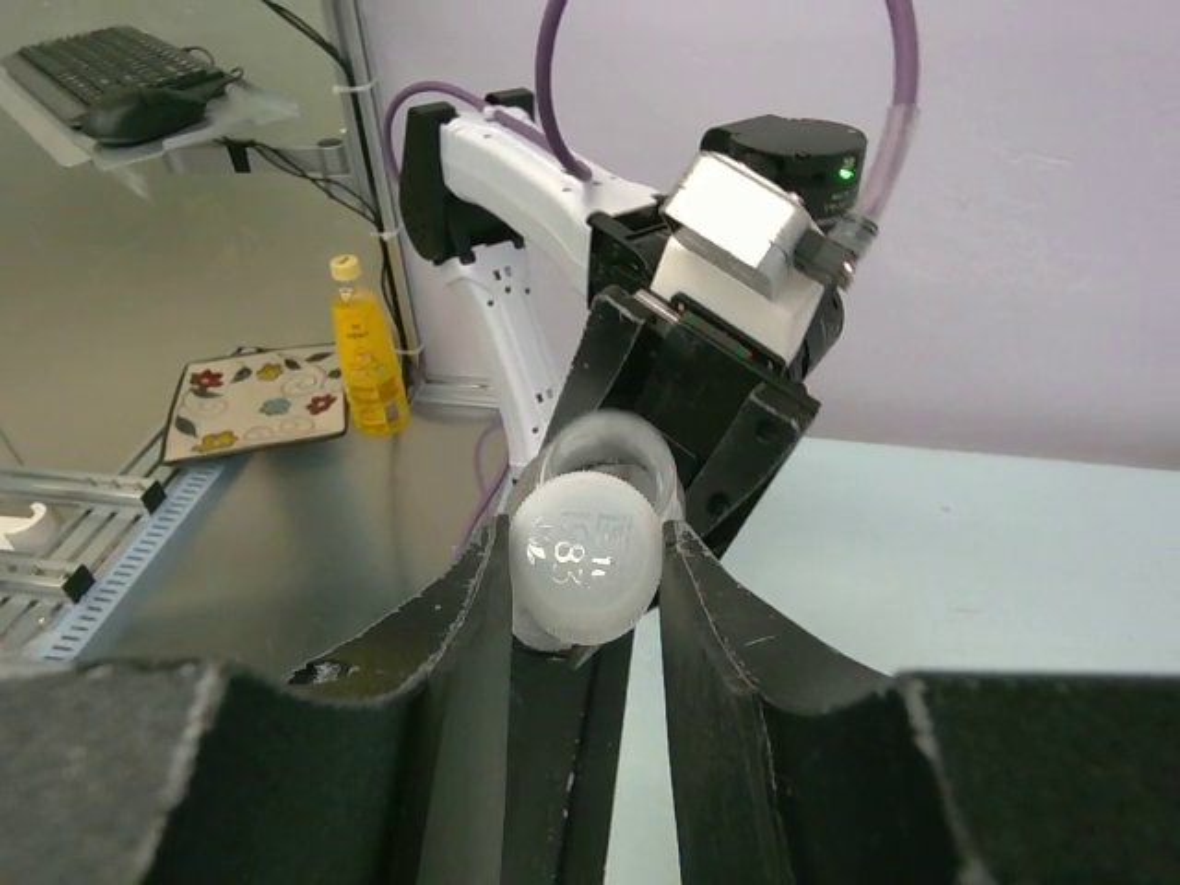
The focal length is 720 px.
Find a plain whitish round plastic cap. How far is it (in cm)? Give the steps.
Pixel: (583, 539)
Endpoints: (585, 472), (585, 644)
Span in the image = 644 − 472 = 172 px
Actual span ≈ 3.5 cm
Distance = focal length × actual span / span in the image = 720 × 3.5 / 172 = 14.7 cm
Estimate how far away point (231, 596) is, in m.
0.700
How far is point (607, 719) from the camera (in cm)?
60.4
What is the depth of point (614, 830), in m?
0.535
